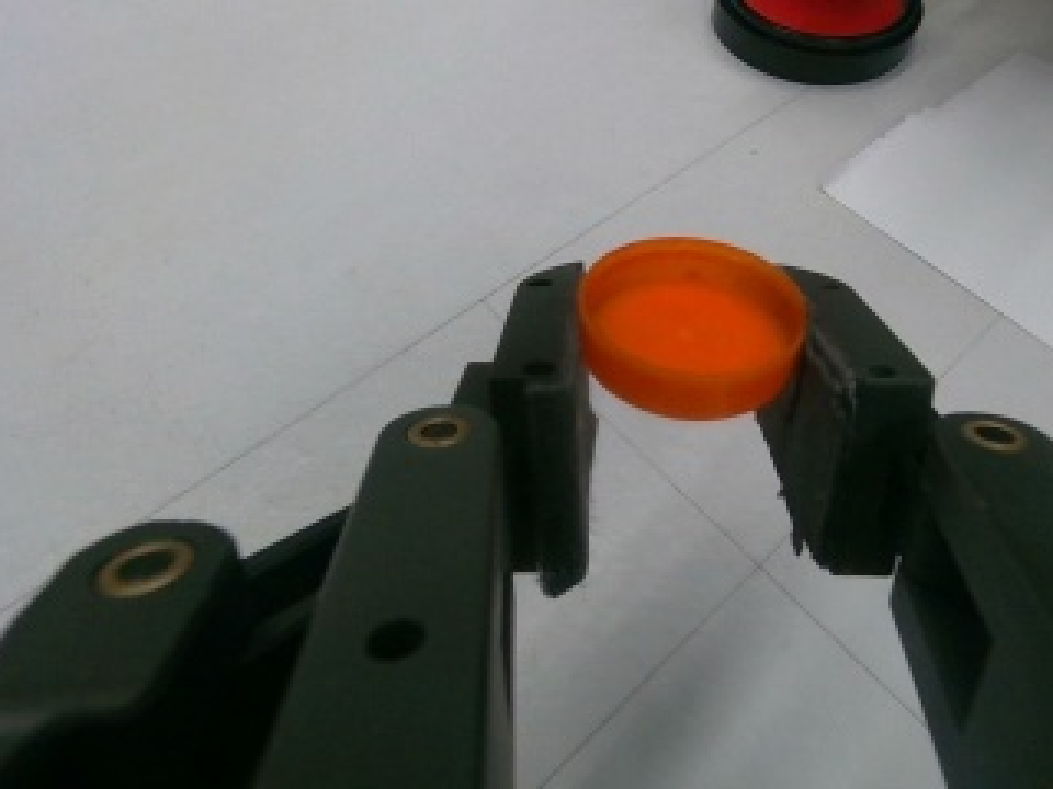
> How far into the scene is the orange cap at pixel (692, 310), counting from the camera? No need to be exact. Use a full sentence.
Looking through the camera, the orange cap at pixel (692, 310) is about 11 cm away.
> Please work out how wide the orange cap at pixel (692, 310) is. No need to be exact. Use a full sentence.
To fit around the orange cap at pixel (692, 310), the fingers should spread 3 cm.
